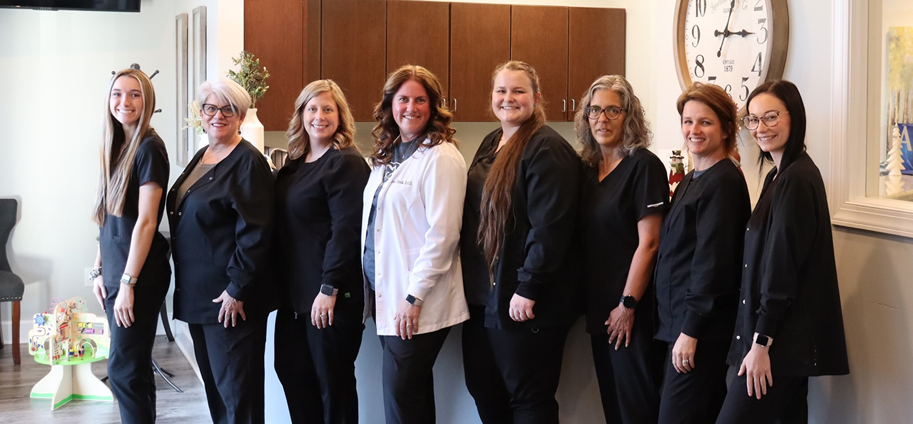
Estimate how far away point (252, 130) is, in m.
4.18
